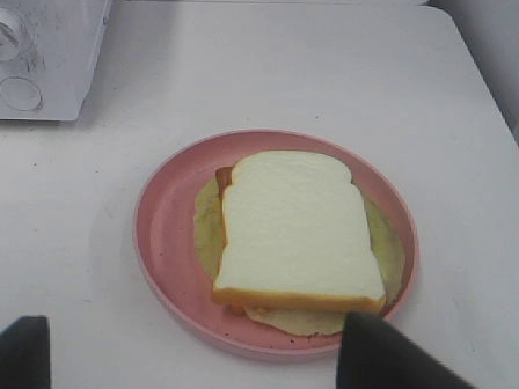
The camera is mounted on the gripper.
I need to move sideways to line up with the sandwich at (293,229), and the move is 0.074 metres to the right.
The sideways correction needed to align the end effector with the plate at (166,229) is 0.016 metres to the left.
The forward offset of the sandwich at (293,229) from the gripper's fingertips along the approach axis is 0.265 metres.
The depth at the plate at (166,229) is 0.458 metres.
